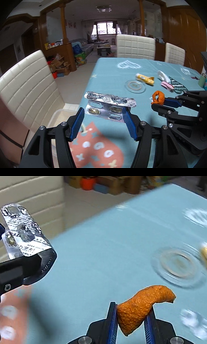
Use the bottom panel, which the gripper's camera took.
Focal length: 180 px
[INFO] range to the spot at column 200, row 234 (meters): 0.320
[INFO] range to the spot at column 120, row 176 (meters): 2.056
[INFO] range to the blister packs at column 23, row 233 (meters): 0.120
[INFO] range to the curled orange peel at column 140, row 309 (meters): 0.098
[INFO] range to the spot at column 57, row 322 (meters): 0.185
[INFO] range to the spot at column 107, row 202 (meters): 2.015
